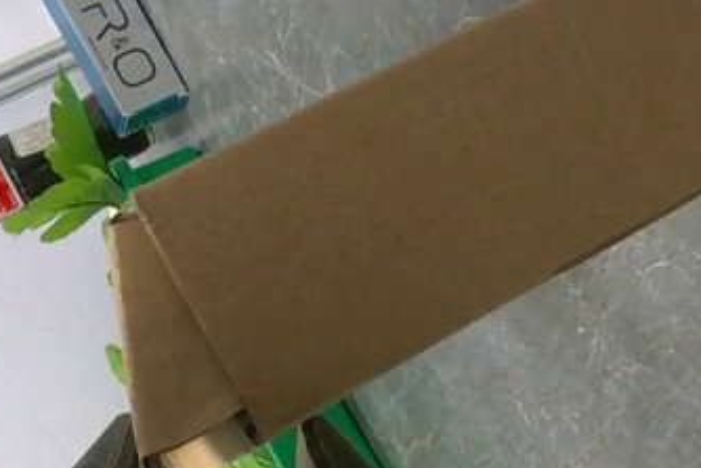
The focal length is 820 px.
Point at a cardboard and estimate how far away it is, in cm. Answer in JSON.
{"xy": [320, 250], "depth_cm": 10.3}
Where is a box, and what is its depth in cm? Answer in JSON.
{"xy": [135, 78], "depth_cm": 52.4}
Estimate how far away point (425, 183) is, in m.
0.10
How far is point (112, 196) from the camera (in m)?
0.56
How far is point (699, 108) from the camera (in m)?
0.11
